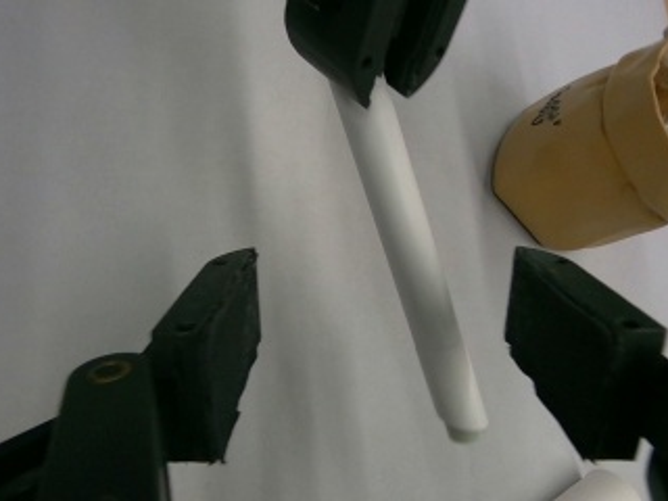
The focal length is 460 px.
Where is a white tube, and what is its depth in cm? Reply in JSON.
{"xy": [372, 128], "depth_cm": 10.0}
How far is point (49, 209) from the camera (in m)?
0.125
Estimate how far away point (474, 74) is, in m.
0.237
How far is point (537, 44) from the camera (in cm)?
27.4
